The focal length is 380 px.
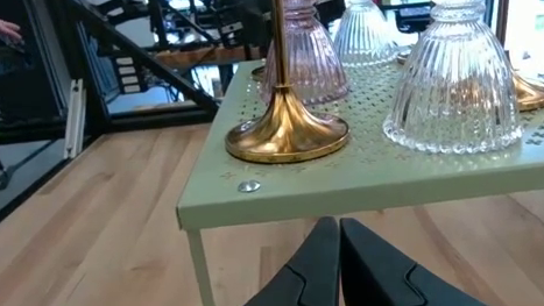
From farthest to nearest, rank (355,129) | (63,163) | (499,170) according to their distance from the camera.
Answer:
1. (63,163)
2. (355,129)
3. (499,170)

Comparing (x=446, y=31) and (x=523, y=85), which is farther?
(x=523, y=85)

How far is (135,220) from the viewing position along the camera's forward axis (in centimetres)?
45.0

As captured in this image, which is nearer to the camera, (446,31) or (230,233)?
(446,31)

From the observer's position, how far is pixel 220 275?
1.119 feet

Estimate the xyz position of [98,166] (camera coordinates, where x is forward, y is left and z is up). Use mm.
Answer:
(618, 269, -23)

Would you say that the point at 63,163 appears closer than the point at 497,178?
No

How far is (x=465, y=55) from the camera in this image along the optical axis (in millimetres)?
162

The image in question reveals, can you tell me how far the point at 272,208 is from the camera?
15.4 centimetres

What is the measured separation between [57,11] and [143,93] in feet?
0.65

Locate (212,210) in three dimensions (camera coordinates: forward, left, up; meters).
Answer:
(0.154, 0.023, -0.023)

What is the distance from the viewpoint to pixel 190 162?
1.940 feet

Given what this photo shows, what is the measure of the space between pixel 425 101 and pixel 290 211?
0.262 feet

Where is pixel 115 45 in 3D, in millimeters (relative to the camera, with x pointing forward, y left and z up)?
(709, 273, 188)

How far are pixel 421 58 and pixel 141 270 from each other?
12.26 inches

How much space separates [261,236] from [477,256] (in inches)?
8.07

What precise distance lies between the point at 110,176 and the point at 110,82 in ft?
0.90

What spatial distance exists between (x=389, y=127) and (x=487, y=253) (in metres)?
0.20

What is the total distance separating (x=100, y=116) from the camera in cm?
74.9

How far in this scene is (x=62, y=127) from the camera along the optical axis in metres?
0.79

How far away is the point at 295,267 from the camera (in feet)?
0.24

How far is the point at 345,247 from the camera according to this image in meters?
0.09

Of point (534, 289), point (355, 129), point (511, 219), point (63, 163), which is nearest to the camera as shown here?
point (355, 129)
